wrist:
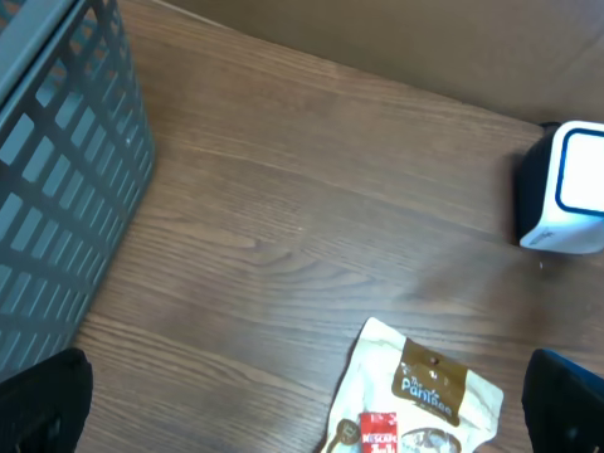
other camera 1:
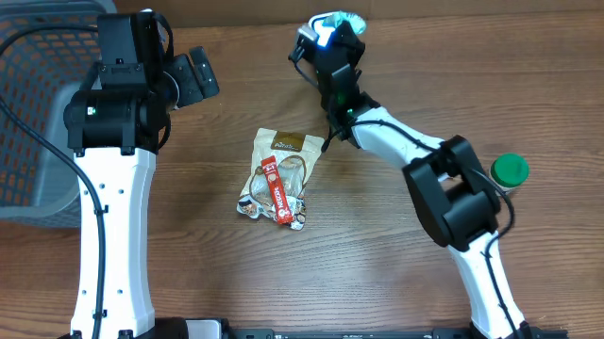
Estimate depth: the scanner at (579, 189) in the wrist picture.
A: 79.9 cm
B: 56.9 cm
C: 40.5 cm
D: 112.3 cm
C
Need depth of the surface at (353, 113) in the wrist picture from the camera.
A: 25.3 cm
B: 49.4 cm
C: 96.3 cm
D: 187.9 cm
B
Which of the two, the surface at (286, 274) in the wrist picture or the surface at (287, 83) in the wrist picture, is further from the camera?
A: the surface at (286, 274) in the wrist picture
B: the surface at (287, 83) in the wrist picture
B
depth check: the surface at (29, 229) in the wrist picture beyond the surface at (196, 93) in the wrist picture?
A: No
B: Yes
A
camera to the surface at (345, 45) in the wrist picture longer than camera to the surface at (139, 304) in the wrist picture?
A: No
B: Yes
B
